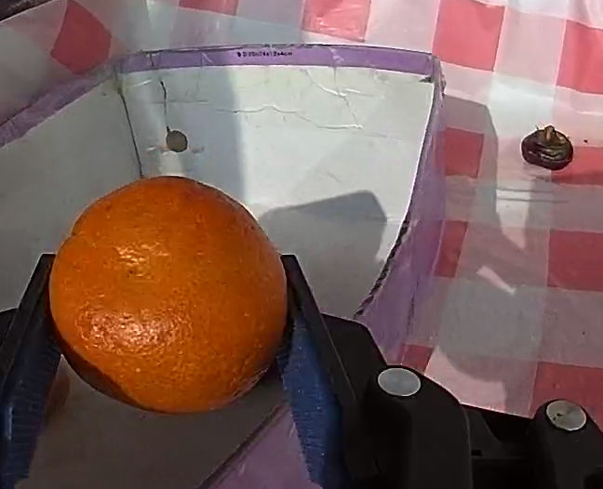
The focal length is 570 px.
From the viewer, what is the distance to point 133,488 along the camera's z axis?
0.24m

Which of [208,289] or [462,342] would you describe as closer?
[208,289]

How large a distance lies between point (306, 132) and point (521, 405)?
22.1 cm

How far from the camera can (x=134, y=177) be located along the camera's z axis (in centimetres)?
43.6

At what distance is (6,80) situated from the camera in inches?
13.45

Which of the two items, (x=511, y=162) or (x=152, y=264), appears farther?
(x=511, y=162)

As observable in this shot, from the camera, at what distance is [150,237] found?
0.313 ft

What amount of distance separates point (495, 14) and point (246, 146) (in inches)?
8.95

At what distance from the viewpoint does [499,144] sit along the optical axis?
1.451 ft

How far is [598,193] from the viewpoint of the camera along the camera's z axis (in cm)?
37.3

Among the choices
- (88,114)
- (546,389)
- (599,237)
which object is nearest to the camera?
(546,389)

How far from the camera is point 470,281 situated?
0.33 metres

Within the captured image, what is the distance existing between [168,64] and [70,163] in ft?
0.33

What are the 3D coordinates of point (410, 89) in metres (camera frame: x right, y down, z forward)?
(0.066, -0.087, 0.322)

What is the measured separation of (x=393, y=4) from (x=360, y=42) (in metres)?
0.04

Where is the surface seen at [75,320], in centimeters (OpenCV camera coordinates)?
(-3.9, 1.4, 9.5)

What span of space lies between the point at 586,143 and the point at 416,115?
0.19 meters

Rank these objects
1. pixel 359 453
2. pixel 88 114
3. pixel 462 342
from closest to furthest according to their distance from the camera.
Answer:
pixel 359 453
pixel 462 342
pixel 88 114

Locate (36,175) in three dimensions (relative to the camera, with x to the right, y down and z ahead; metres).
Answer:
(-0.174, -0.043, 0.349)

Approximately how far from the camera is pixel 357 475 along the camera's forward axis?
0.243ft

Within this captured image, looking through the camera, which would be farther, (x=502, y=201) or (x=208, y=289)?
(x=502, y=201)

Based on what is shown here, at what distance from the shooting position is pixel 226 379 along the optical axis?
0.10 meters

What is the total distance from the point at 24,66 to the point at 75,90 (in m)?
0.04
